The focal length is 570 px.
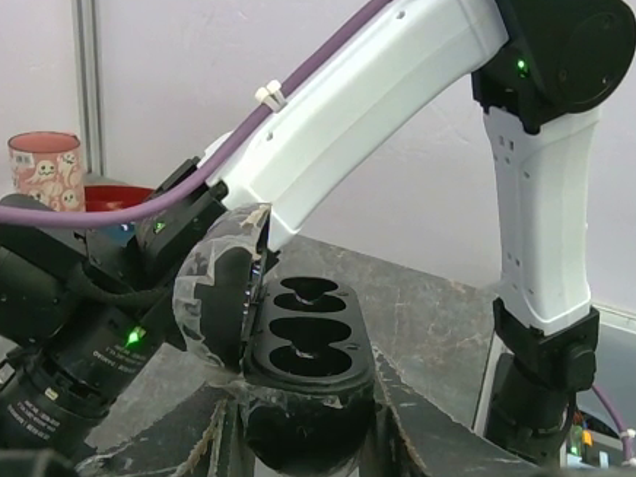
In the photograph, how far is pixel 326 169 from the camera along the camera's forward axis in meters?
0.32

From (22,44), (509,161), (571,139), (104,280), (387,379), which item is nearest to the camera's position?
(387,379)

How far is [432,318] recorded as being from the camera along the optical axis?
2.362 ft

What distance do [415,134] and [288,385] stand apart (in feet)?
2.44

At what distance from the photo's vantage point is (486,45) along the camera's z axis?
0.32 metres

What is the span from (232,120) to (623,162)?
0.56m

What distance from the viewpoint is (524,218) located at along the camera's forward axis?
414 millimetres

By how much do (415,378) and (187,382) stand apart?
240 millimetres

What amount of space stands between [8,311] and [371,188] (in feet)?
2.06

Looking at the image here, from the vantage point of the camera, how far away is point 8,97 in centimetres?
84.1

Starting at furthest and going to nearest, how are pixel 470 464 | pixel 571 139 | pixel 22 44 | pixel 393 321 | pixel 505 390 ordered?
pixel 22 44 → pixel 393 321 → pixel 505 390 → pixel 571 139 → pixel 470 464

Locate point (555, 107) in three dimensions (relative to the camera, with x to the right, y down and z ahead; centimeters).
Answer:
(13.9, -7.7, 34.1)

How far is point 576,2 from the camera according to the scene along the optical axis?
12.14 inches

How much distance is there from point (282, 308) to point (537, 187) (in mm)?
309

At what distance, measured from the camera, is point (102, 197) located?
0.87 m

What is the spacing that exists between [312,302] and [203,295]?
0.104 ft

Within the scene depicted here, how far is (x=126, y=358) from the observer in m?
0.32

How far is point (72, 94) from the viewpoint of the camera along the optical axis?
3.135 feet

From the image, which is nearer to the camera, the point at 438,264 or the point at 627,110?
the point at 627,110

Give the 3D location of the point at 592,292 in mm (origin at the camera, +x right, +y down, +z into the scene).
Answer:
(388, 77, 799)

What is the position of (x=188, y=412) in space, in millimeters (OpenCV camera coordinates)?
(-22, 30, 97)

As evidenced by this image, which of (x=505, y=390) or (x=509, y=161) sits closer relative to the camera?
(x=509, y=161)

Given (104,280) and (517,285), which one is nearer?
(104,280)
